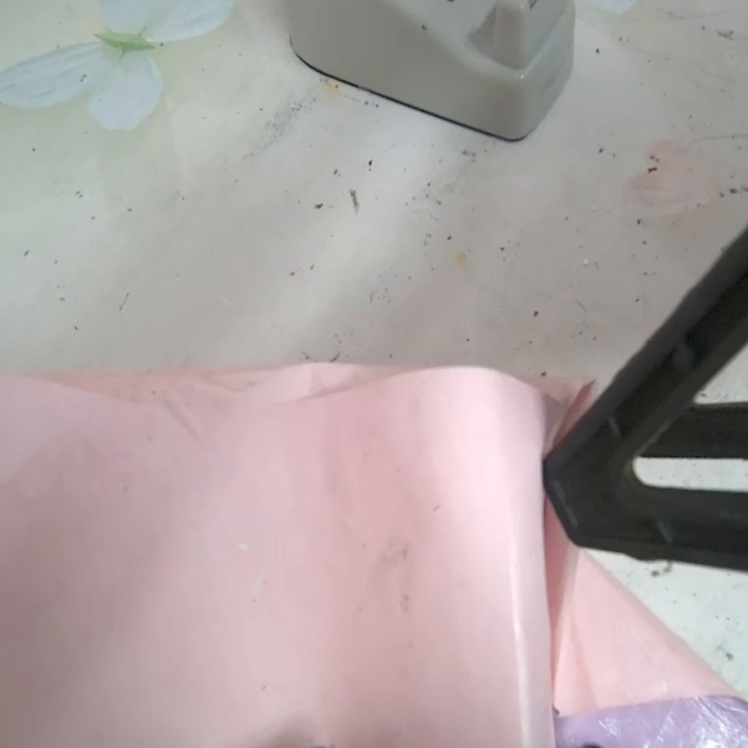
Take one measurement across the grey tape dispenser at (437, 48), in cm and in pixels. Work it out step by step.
Physical span ≈ 11.9 cm
Edges: (293, 48), (574, 48)
Apparent span = 574 - 293 = 281 px
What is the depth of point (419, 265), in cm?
22.0
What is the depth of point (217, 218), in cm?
23.3
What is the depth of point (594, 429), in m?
0.089
